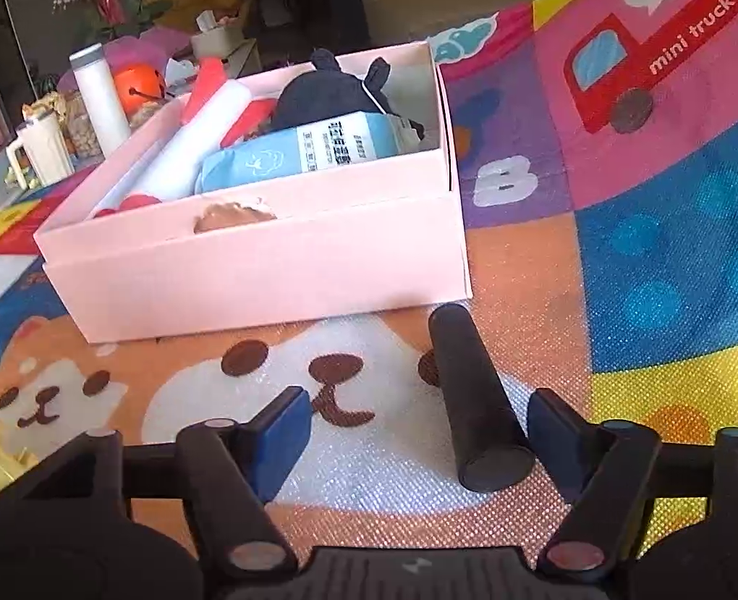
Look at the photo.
**Question:** I wonder if point x=463, y=322 is further away from the camera than point x=170, y=4.
**Answer:** No.

**Question:** Give the depth of point x=288, y=41 relative to the camera. Answer in meters.
**Answer:** 3.384

**Question:** If I'm looking through this camera, how far away is point x=133, y=279? Answer in meters.
**Answer:** 0.233

**Question:** Which is further into the scene, point x=364, y=222 or point x=474, y=449?
**Answer:** point x=364, y=222

**Question:** what depth is point x=280, y=1 at
Answer in meters.
**Answer:** 3.755

**Question:** How far apart, point to point, are point x=133, y=279 and point x=280, y=1? Answer in meters.
**Answer:** 4.262

